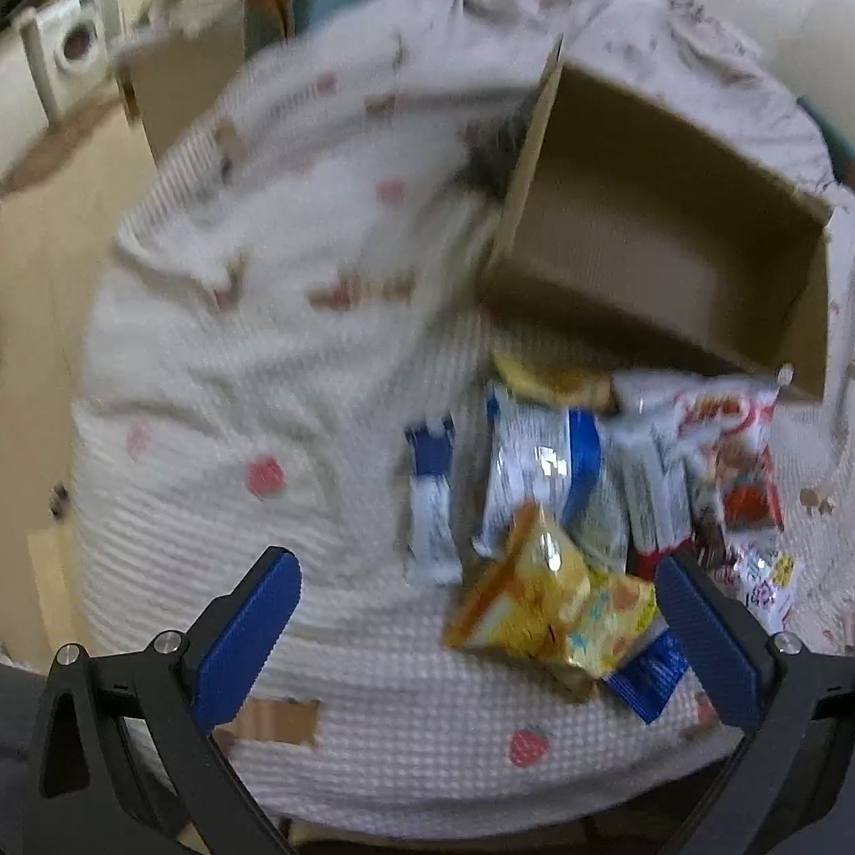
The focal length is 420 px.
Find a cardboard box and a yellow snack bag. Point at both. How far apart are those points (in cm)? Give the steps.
Cardboard box: pixel (642, 237), depth ≈ 34.4 cm
Yellow snack bag: pixel (555, 387), depth ≈ 28.5 cm
Gap across the image ≈ 18.5 cm
Depth gap = 34.4 - 28.5 = 5.9 cm
Total distance = sqrt(gap across the image^2 + depth gap^2) = sqrt(18.5^2 + 5.9^2) = 19.4 cm
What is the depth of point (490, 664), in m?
0.225
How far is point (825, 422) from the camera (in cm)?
37.4
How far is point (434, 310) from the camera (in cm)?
29.9
